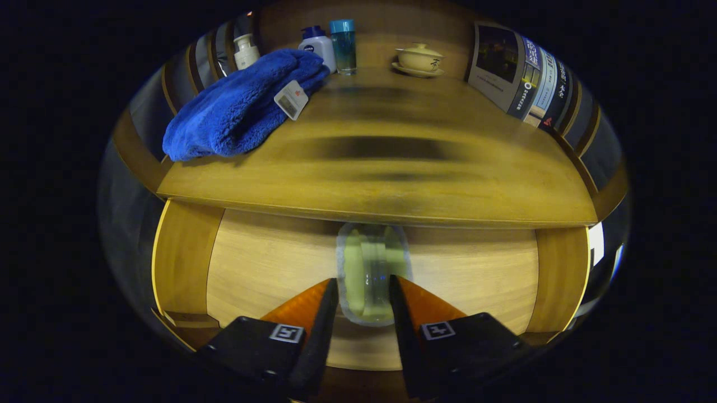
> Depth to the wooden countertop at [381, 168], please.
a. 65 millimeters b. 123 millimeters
b. 123 millimeters
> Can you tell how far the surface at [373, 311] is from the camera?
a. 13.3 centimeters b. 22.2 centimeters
a. 13.3 centimeters
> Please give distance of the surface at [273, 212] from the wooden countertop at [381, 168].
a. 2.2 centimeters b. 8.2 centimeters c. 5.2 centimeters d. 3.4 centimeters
b. 8.2 centimeters
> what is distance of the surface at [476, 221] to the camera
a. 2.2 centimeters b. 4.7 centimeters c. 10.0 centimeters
c. 10.0 centimeters
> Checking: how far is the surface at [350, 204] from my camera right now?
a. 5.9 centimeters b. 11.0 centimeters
b. 11.0 centimeters
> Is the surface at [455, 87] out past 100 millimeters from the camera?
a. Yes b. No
a. Yes
